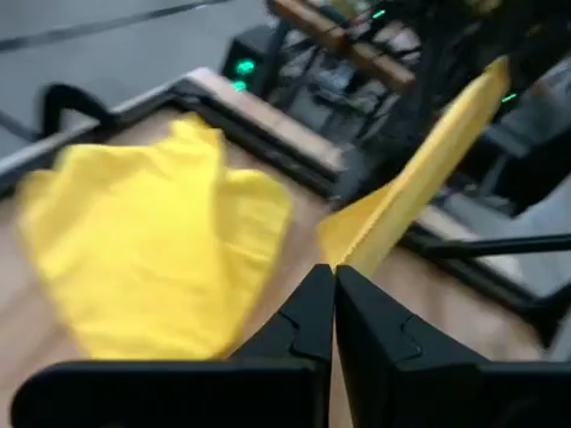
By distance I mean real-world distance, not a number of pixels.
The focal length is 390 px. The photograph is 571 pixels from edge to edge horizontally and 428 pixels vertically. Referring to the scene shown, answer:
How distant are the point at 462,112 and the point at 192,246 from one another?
1.115 feet

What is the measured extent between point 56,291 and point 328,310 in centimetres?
35.8

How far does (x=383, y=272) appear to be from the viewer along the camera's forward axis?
566 millimetres

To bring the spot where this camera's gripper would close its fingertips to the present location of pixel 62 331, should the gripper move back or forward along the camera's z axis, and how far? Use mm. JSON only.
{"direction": "forward", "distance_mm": 228}

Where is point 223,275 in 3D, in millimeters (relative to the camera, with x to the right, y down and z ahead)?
(-69, 68, 432)

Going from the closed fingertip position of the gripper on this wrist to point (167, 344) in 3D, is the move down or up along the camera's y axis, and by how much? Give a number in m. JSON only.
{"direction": "down", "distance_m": 0.102}

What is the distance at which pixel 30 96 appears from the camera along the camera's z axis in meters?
1.786

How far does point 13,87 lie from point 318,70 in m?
1.972

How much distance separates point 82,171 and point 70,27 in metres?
2.369

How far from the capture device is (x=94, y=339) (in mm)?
342

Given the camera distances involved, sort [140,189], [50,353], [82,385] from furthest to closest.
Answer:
[140,189], [50,353], [82,385]

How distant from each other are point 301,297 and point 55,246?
379mm

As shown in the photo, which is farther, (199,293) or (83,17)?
(83,17)

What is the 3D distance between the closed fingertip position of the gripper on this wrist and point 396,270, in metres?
0.503

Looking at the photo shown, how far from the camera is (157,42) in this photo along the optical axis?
2.636 metres

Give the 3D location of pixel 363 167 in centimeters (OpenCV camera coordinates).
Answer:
(14.5, -8.6, 70.6)

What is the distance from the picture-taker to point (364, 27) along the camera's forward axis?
162.2cm

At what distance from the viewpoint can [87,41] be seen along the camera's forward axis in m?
2.291

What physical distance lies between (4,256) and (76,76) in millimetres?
2004

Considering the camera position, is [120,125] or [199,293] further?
[120,125]

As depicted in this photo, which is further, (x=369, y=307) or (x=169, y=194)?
(x=169, y=194)

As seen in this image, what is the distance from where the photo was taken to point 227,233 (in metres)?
0.488

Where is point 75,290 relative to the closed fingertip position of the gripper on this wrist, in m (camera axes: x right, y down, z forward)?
(-0.209, 0.051, 0.255)

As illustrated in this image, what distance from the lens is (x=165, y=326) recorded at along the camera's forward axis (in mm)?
375

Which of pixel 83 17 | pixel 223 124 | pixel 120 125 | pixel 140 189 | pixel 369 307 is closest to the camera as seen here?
pixel 369 307

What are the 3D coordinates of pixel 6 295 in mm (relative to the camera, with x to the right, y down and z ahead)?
(-239, 70, 339)

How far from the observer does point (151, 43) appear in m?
2.593
